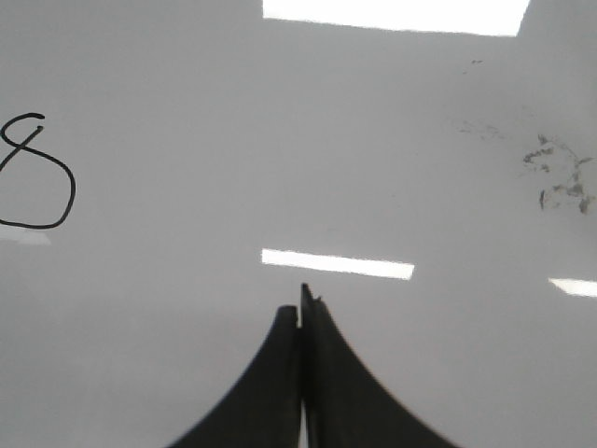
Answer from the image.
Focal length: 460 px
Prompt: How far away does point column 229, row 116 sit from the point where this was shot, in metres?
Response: Approximately 0.337 m.

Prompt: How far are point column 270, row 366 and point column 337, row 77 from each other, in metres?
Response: Approximately 0.290 m.

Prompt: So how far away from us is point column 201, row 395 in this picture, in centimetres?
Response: Approximately 31.4 cm.

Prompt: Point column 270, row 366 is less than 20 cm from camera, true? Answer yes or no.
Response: Yes.

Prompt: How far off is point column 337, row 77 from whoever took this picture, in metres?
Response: Approximately 0.341 m.

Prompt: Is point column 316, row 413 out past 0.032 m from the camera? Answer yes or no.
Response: Yes.

